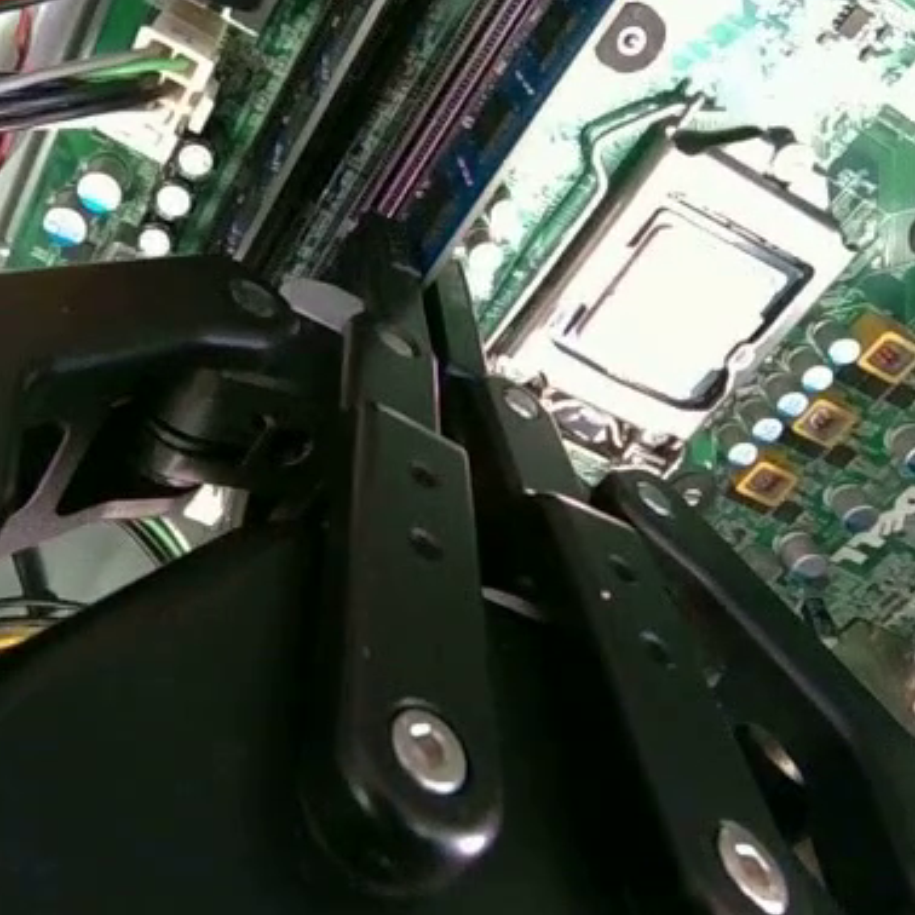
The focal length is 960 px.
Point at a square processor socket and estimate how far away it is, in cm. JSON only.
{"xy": [698, 267], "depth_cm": 18.0}
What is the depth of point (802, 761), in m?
0.095
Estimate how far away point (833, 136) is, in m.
0.171
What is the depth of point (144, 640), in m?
0.073
